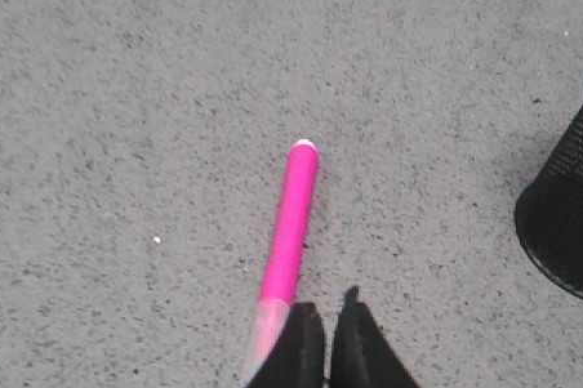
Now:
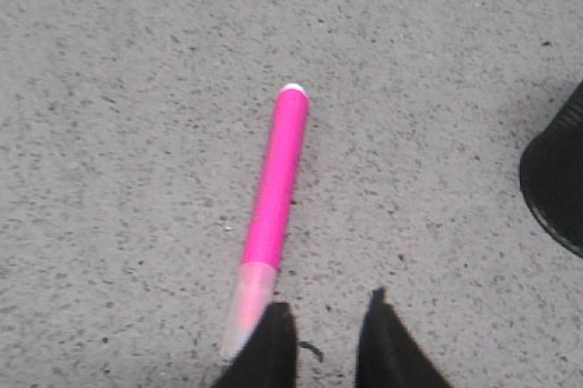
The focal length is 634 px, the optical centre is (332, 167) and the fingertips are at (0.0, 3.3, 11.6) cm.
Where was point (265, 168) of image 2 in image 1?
[279, 215]
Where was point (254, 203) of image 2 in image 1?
[270, 246]
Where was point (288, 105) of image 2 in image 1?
[300, 158]
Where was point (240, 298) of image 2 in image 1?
[258, 331]
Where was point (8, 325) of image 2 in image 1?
[48, 357]
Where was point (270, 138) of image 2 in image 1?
[284, 189]
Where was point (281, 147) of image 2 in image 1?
[294, 196]
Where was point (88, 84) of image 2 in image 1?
[120, 144]
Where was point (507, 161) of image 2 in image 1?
[503, 207]
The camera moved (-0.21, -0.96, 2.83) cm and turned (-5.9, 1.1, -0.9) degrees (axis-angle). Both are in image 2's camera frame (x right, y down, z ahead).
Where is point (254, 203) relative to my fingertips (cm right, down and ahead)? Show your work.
Match in image 1: (270, 246)
Lens distortion: small
With the camera's turn undone = (270, 246) rotated by (5.9, -1.1, 0.9) degrees = (257, 179)
Disparity in y = 179 - 203 = -24 px
Pixels from centre = 179 - 167 = 12 px
Depth = (focal length × move down - pixels from centre × move ahead) / disparity = (634 × (-0.96) - 12 × 2.83) / (-24) = (-608.64 - 33.96) / (-24) = -642.6 / (-24) = 26.8 cm
Right of the camera = (x - centre x) × depth / focal length = (254 - 332) × 26.8 / 634 = -3.3 cm
Down from the camera = (y - centre y) × depth / focal length = (203 - 167) × 26.8 / 634 = 1.5 cm
Offset = (right, down, depth) - fingertips = (-3.3, 1.5, 26.8) - (0.0, 3.3, 11.6) = (-3.3, -1.8, 15.2) cm
Between the fingers? no
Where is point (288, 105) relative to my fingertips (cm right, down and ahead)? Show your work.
Match in image 1: (300, 158)
Lens distortion: small
With the camera's turn undone = (300, 158) rotated by (5.9, -1.1, 0.9) degrees = (288, 92)
Disparity in y = 92 - 105 = -13 px
Pixels from centre = 92 - 167 = -75 px
Depth = (focal length × move down - pixels from centre × move ahead) / disparity = (634 × (-0.96) - (-75) × 2.83) / (-13) = (-608.64 - (-212.25)) / (-13) = -396.39 / (-13) = 30.5 cm
Right of the camera = (x - centre x) × depth / focal length = (288 - 332) × 30.5 / 634 = -2.1 cm
Down from the camera = (y - centre y) × depth / focal length = (105 - 167) × 30.5 / 634 = -3.0 cm
Offset = (right, down, depth) - fingertips = (-2.1, -3.0, 30.5) - (0.0, 3.3, 11.6) = (-2.1, -6.3, 18.9) cm
Between the fingers? no
